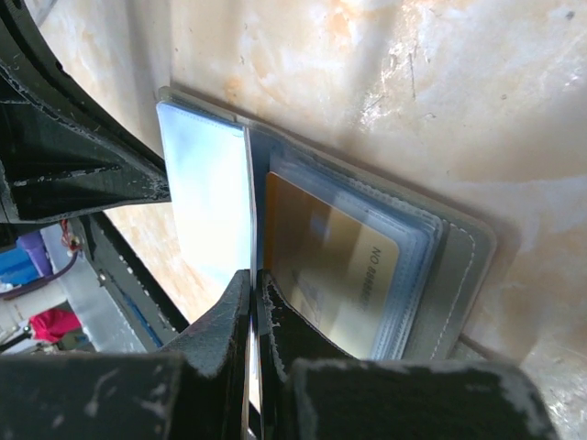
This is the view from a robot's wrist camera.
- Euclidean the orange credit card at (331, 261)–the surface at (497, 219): 52 mm
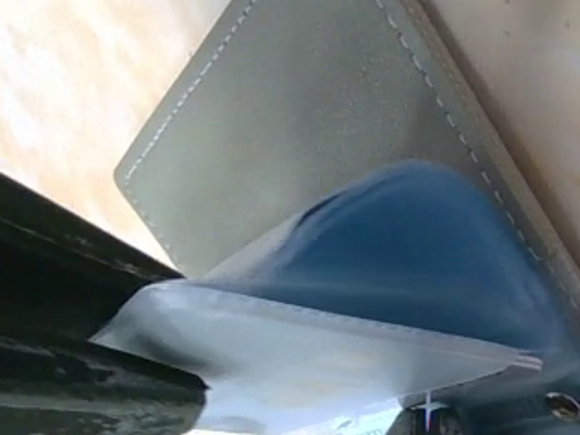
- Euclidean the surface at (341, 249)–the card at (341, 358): 17 mm
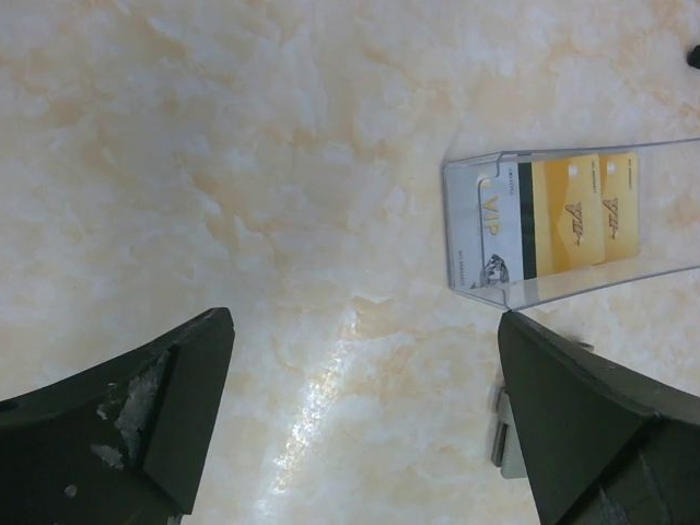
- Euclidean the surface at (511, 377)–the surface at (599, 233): 287 mm
